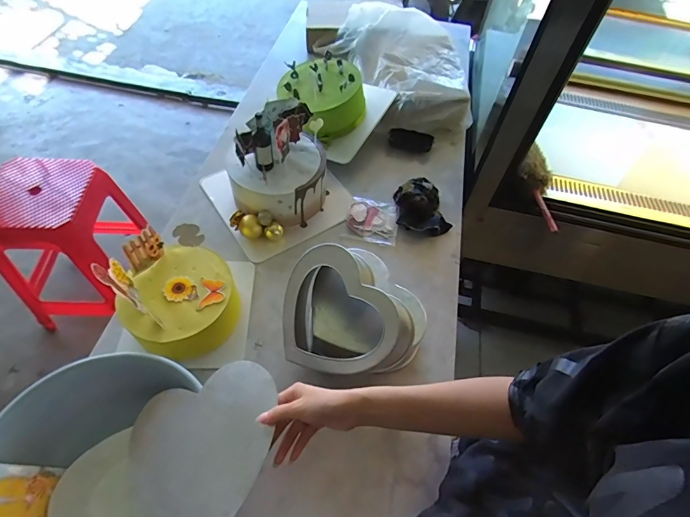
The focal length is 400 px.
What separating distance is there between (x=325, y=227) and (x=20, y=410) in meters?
0.568

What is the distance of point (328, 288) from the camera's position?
2.245ft

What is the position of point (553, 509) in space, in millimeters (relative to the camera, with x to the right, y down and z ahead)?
(184, 221, 354)

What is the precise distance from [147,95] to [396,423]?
7.265 feet

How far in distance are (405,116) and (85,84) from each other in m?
1.970

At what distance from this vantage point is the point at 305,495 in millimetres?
558

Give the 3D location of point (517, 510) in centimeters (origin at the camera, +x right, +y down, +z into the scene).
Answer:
(16.1, 23.5, 37.4)

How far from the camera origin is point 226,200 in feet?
2.774

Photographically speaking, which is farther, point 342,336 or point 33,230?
point 33,230

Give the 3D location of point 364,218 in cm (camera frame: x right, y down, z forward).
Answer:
(4.1, -8.5, 83.9)

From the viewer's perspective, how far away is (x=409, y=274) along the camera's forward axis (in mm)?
790

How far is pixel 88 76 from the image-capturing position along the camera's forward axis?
2.120 metres

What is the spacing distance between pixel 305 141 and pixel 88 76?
195.8cm

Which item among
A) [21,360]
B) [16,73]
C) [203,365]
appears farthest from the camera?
[16,73]

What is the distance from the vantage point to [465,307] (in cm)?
138.2

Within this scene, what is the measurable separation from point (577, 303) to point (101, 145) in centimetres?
211.9

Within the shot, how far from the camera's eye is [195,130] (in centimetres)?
196.5

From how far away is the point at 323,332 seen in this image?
0.613 m

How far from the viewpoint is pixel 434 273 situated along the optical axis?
2.594ft

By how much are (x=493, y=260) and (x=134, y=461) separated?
0.931 m

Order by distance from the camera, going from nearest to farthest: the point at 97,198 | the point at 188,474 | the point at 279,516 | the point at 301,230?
the point at 188,474 → the point at 279,516 → the point at 301,230 → the point at 97,198

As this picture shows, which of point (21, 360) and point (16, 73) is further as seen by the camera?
point (16, 73)
